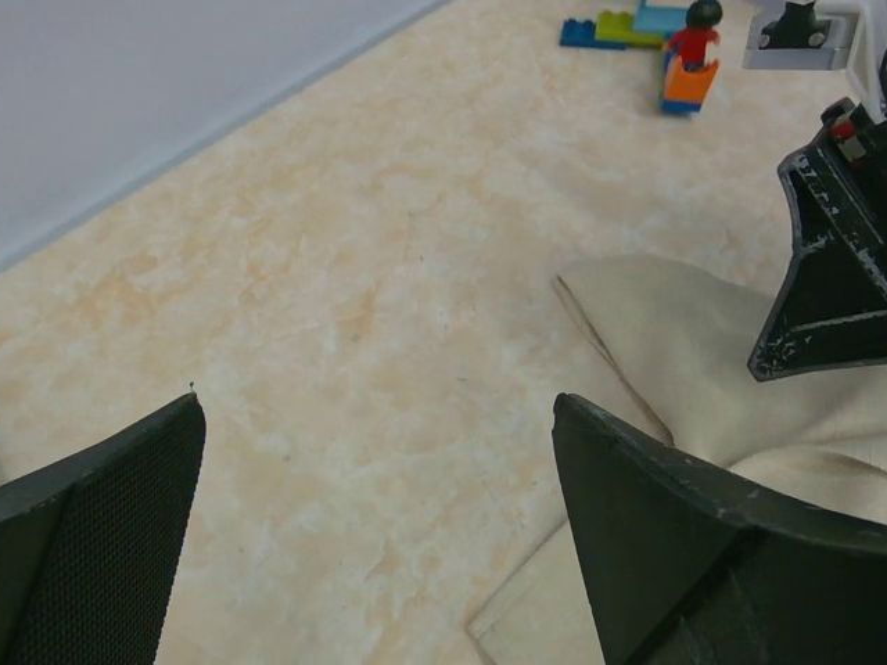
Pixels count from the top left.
Prompt: How far do I need to slide sideways to line up with the cream-beige square cloth napkin at [836, 437]? (Unit: centimeters)
Response: right by 24.5 centimeters

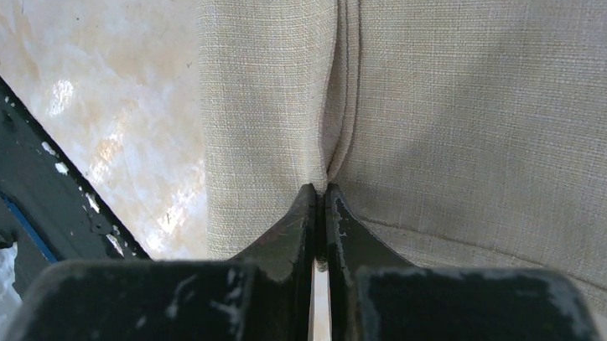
Prompt: How far do I need to slide sideways to line up with the cloth at [449, 74]? (Unit: centimeters)
Response: right by 4.5 centimeters

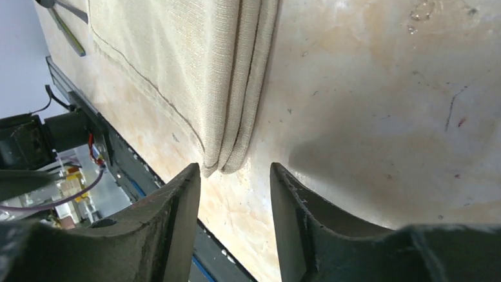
Prompt: How far do I need to slide sideways to line up with the cloth at [182, 25]? (Unit: centimeters)
Response: left by 3.4 centimeters

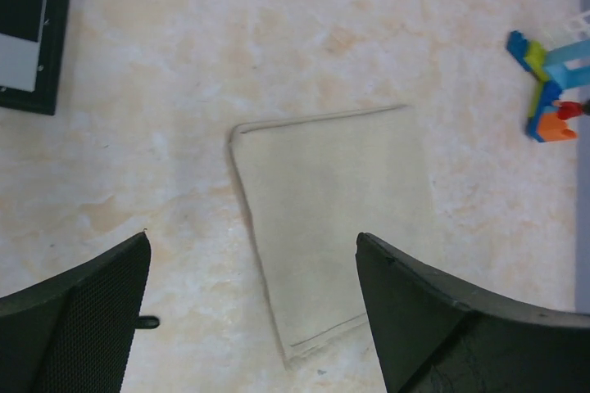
Prompt: How far do I need to slide sideways to line up with the cloth at [333, 176]? (Unit: centimeters)
Response: right by 8.9 centimeters

